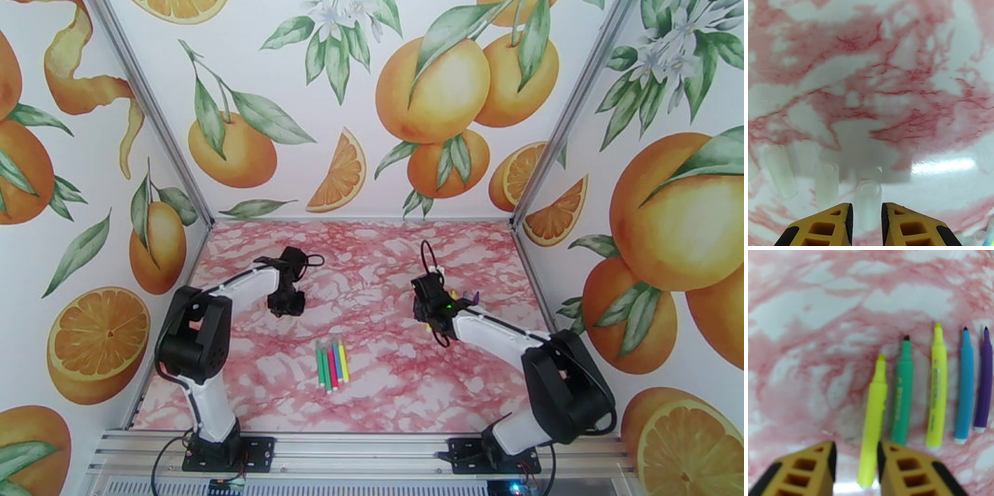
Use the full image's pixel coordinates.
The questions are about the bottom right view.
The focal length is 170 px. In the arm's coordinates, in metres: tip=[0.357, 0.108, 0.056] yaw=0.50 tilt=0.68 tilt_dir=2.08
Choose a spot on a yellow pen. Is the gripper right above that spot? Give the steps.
Yellow pen: pixel (877, 403)
Where the gripper would land: (861, 437)
Offset right in the picture ≈ 0.012 m
Offset up in the picture ≈ 0.029 m
Picture right, in the arm's axes = (cos(yaw), sin(yaw)) = (cos(0.50), sin(0.50)) = (0.878, 0.479)
Picture up, in the arm's axes = (-sin(yaw), cos(yaw)) = (-0.479, 0.878)
Move = offset right × picture right + offset up × picture up = 0.012 × (0.878, 0.479) + 0.029 × (-0.479, 0.878) = (-0.003, 0.031) m
Target = tip + move = (0.357, 0.108) + (-0.003, 0.031) = (0.354, 0.139) m
Length of the move = √((-0.003)² + 0.031²) = 0.031 m
Lined up (within 0.02 m)? 0.031 ≥ 0.02, so no
